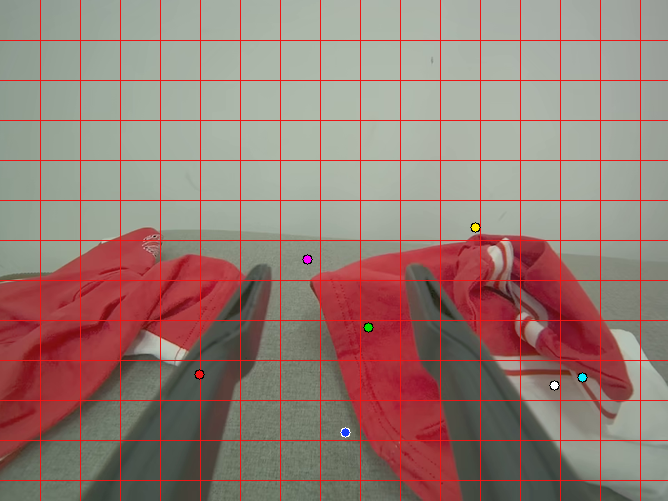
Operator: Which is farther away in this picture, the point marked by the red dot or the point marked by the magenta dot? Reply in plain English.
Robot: The point marked by the magenta dot, it's more distant.
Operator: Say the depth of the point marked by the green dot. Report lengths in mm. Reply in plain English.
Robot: 232 millimetres from the camera.
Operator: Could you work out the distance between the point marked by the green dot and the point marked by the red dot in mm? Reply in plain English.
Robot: ~172 millimetres
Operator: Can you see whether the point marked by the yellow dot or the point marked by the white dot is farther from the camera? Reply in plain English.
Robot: The point marked by the yellow dot is deeper.
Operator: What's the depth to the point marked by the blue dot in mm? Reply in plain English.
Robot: Roughly 205 millimetres from the viewpoint.
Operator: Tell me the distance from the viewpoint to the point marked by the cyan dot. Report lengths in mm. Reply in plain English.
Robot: It's 192 millimetres away.
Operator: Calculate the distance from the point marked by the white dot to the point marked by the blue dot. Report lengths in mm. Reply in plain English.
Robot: The distance is about 133 millimetres.
